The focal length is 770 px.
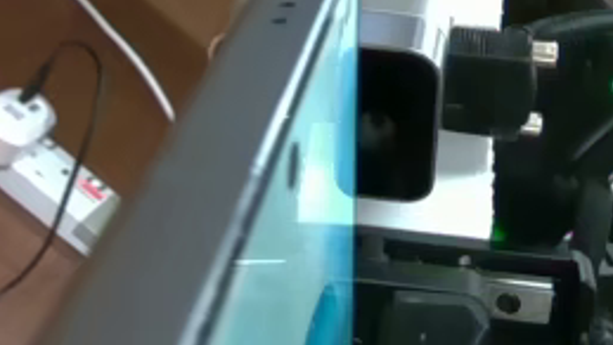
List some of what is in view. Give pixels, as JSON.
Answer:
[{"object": "screen", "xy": [273, 258]}]

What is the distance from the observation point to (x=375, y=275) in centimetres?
16.6

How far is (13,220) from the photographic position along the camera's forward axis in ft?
2.094

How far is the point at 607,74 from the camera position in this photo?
0.702ft

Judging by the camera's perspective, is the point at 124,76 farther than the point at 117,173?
Yes

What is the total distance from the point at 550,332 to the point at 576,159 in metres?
0.079

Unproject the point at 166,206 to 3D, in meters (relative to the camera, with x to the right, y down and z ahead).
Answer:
(-0.011, 0.003, 0.066)

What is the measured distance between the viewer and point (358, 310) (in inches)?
6.47

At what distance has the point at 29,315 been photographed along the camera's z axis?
589 mm

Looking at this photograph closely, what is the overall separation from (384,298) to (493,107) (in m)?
0.046

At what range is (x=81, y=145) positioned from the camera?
0.741 metres

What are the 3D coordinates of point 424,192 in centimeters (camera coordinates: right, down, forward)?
(2.4, 0.4, 15.7)

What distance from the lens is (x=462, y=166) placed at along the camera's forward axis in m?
0.176

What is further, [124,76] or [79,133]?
[124,76]

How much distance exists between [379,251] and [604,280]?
5.46 inches

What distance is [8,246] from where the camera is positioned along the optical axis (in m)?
0.618

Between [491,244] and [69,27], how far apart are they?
2.499 ft
